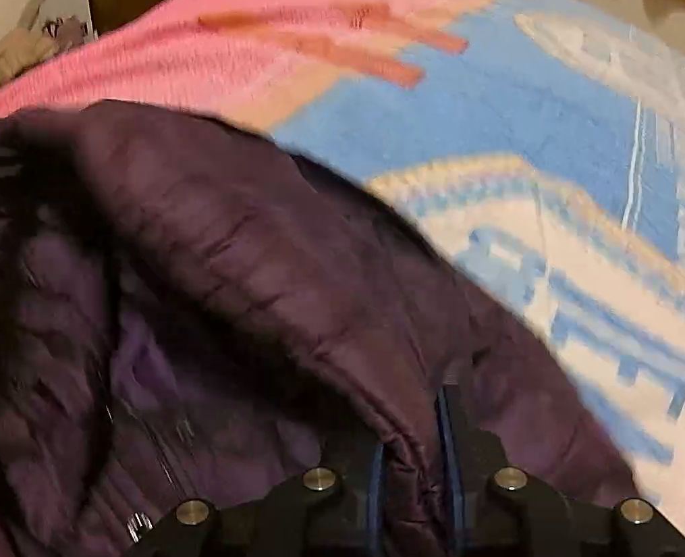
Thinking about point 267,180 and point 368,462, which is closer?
point 368,462

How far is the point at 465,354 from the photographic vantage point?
0.143m

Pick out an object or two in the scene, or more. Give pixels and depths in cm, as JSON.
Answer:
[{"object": "jacket", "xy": [243, 245], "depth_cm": 11.9}, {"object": "blanket", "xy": [641, 164], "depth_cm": 27.2}]

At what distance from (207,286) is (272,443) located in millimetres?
54

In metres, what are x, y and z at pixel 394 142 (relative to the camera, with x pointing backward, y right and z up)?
(-0.264, 0.032, 0.089)

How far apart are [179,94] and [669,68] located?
2.312 feet

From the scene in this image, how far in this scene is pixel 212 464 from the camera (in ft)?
0.424

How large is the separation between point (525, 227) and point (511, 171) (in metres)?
0.049

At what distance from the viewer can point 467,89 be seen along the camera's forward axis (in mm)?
311

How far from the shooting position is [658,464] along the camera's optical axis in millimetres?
137

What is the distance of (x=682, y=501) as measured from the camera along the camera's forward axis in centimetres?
12.4

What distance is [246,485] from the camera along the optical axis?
0.120 metres

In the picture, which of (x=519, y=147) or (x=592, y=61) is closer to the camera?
(x=519, y=147)

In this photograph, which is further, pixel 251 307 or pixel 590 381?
pixel 590 381

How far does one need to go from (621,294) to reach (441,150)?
5.67 inches

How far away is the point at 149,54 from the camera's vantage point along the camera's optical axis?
0.329m

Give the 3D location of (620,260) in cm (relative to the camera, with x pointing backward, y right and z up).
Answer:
(-20.8, 16.3, 1.1)

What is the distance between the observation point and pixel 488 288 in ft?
0.635
